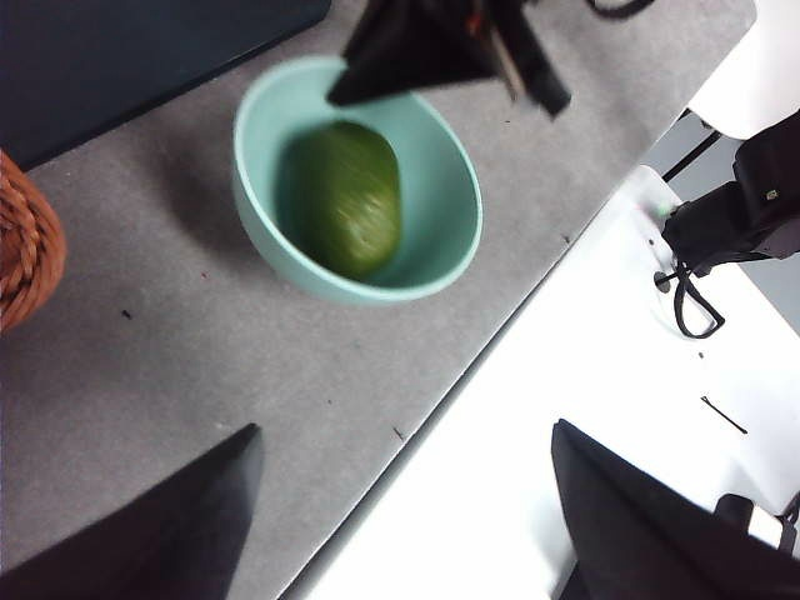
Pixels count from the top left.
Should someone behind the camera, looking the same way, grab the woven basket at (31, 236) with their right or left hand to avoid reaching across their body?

left

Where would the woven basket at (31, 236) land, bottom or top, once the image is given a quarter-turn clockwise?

top

